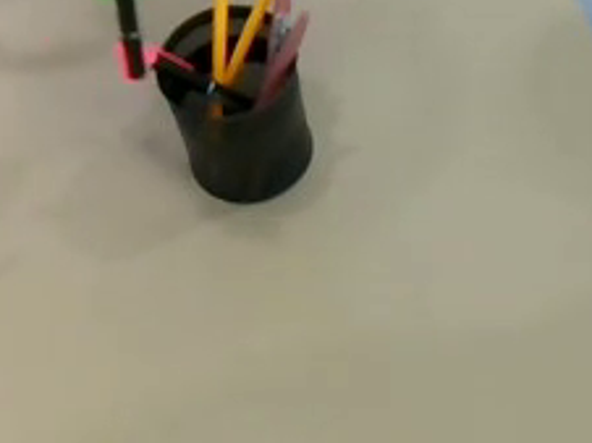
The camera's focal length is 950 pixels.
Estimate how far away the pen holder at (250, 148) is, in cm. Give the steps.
True span: about 7.3 cm
Opposite edges: (180, 127), (297, 81)
Span in the image = sqrt((297 - 180)^2 + (127 - 81)^2) = 126 px
Depth = focal length * true span / span in the image = 950 * 7.3 / 126 = 55.0 cm
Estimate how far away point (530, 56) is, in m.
0.654
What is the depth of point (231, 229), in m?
0.590
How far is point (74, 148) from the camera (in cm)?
61.7
